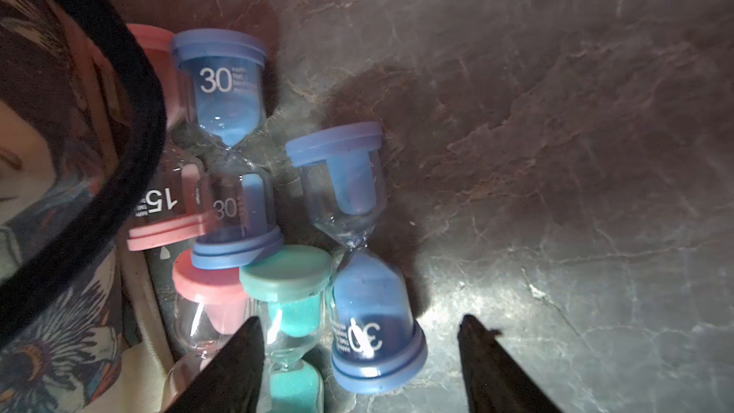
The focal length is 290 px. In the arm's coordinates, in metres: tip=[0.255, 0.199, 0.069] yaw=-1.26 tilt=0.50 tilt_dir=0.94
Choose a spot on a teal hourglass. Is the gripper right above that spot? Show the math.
Teal hourglass: at (292, 304)
Spot straight below the gripper: (382, 292)
Error right in the image ≈ -0.040 m
Error up in the image ≈ -0.008 m
Image right, in the arm's axes = (cos(yaw), sin(yaw)) = (cos(-1.26), sin(-1.26)) = (0.306, -0.952)
Image up, in the arm's axes = (-sin(yaw), cos(yaw)) = (0.952, 0.306)
Move = error right · image right + error up · image up = -0.040 · (0.306, -0.952) + (-0.008) · (0.952, 0.306) = (-0.020, 0.036) m
New position = tip + move = (0.255, 0.199) + (-0.020, 0.036) = (0.235, 0.235) m
Length of the move = √((-0.020)² + 0.036²) = 0.041 m
Lined up (within 0.02 m)? 0.041 ≥ 0.02, so no
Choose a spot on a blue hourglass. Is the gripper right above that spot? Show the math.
Blue hourglass: at (363, 276)
Spot straight below the gripper: (382, 292)
Error right in the image ≈ -0.009 m
Error up in the image ≈ 0.006 m
Image right, in the arm's axes = (cos(yaw), sin(yaw)) = (cos(-1.26), sin(-1.26)) = (0.306, -0.952)
Image up, in the arm's axes = (-sin(yaw), cos(yaw)) = (0.952, 0.306)
Move = error right · image right + error up · image up = -0.009 · (0.306, -0.952) + 0.006 · (0.952, 0.306) = (0.003, 0.010) m
New position = tip + move = (0.255, 0.199) + (0.003, 0.010) = (0.258, 0.209) m
Length of the move = √(0.003² + 0.010²) = 0.010 m
Lined up (within 0.02 m)? 0.010 < 0.02, so yes
